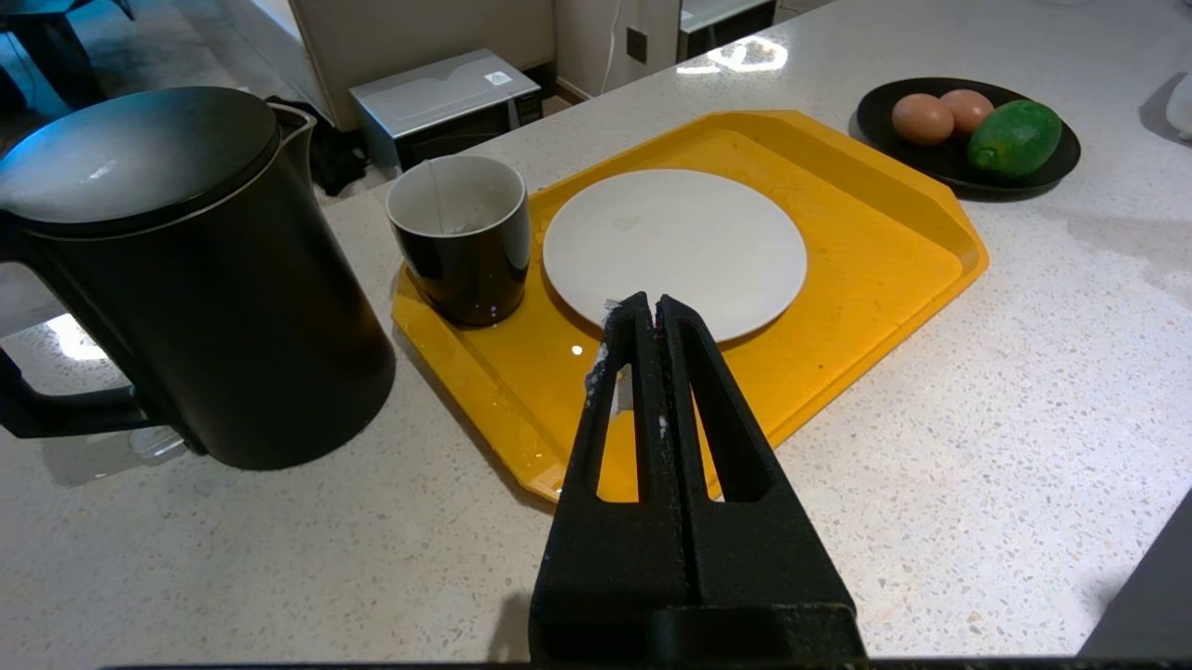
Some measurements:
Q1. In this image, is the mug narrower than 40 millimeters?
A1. no

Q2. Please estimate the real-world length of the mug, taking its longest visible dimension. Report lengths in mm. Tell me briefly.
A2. Approximately 119 millimeters.

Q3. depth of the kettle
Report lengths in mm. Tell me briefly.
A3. About 268 millimeters from the camera.

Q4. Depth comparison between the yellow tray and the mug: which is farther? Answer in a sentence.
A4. That would be the yellow tray.

